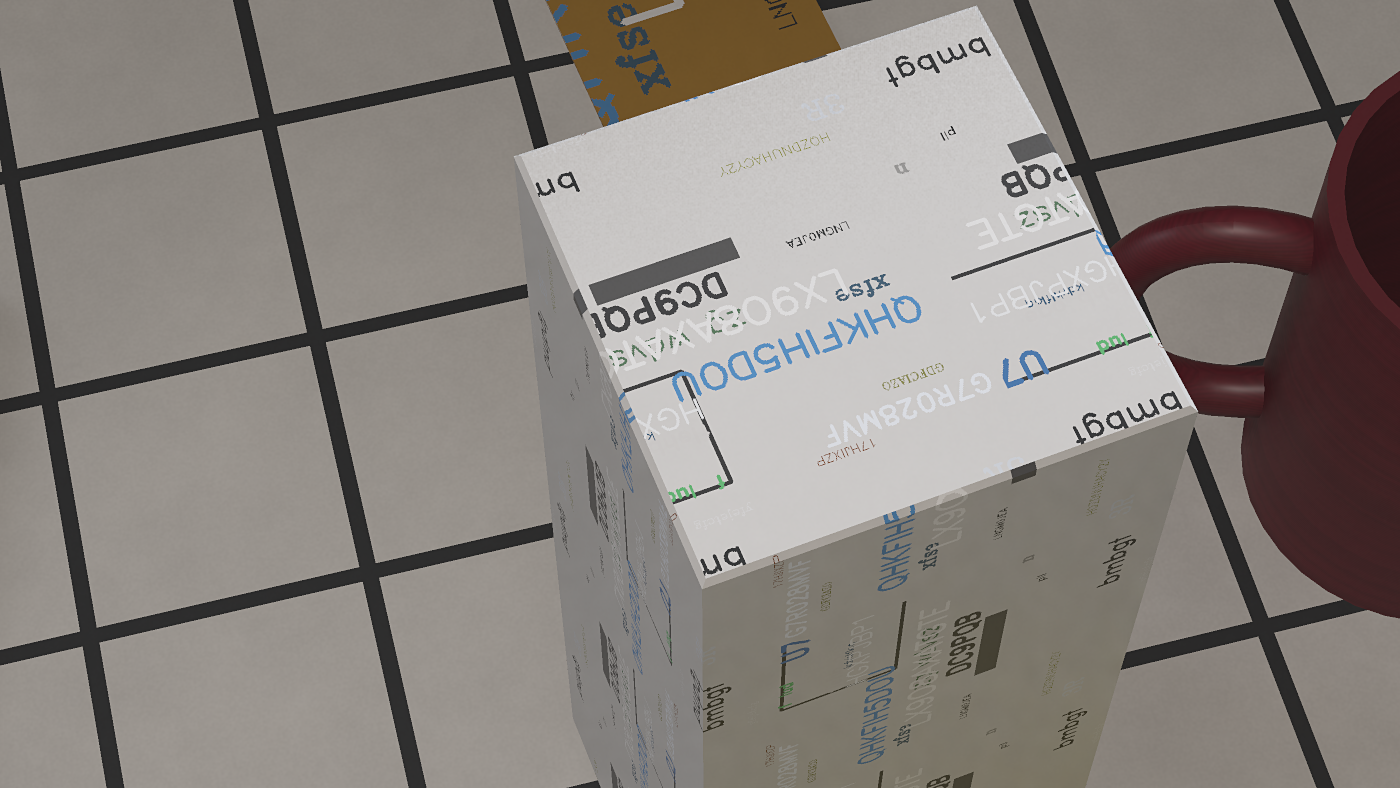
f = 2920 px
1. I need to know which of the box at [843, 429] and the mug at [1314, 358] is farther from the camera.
The mug
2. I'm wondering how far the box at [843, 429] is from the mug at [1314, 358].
Approximately 178 millimetres
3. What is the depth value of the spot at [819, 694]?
Approximately 396 millimetres
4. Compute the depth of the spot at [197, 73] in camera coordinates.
Approximately 621 millimetres
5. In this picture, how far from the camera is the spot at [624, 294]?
Approximately 372 millimetres
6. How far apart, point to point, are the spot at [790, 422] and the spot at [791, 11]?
Approximately 278 millimetres
